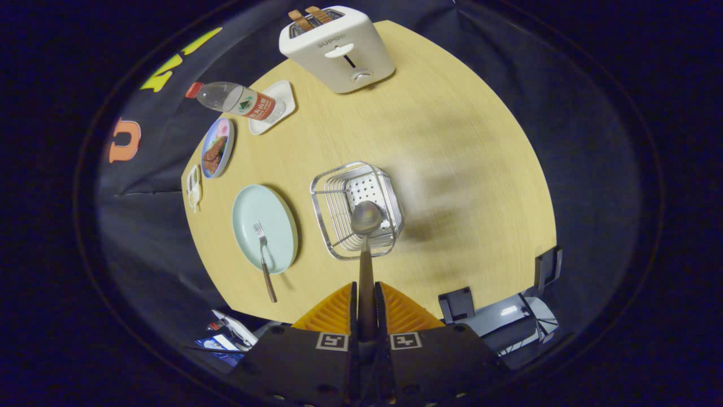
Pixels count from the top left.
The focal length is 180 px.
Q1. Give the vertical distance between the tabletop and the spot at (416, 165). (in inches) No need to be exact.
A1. Its height is 0 inches.

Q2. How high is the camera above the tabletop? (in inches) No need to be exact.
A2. The camera is at 10 inches.

